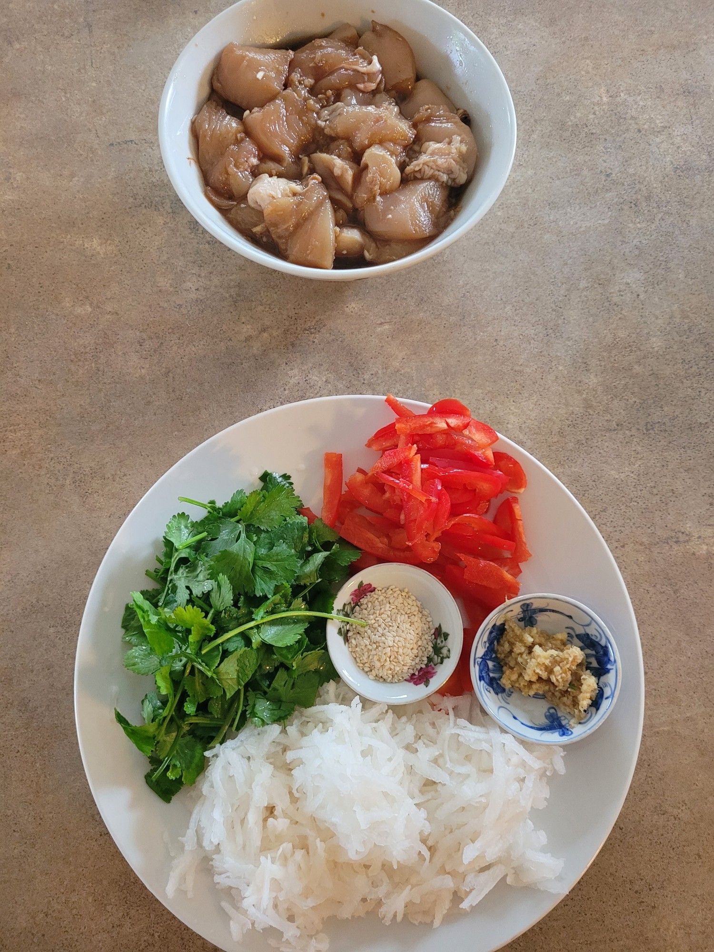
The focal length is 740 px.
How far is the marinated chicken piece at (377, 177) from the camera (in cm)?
34.2
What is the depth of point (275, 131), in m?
0.349
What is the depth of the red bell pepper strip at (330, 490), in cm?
37.5
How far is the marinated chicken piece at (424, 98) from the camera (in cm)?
36.5
